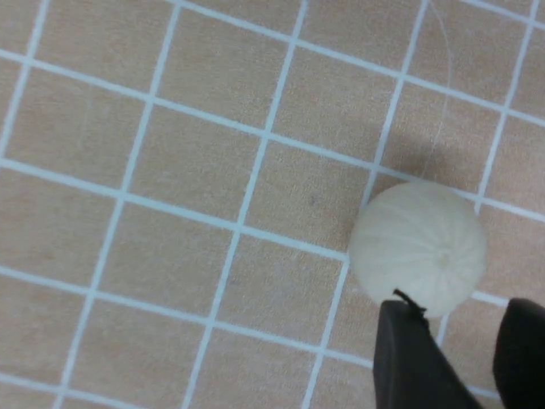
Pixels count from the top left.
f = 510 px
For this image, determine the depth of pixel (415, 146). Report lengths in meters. Its depth is about 0.218m.
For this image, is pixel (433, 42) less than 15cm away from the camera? No.
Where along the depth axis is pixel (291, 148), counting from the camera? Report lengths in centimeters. 21.1cm.
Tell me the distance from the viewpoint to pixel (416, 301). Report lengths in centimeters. Its depth is about 18.5cm.
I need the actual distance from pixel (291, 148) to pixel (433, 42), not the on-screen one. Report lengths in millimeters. Estimated: 75mm.
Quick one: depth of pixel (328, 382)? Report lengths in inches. Approximately 8.4in.
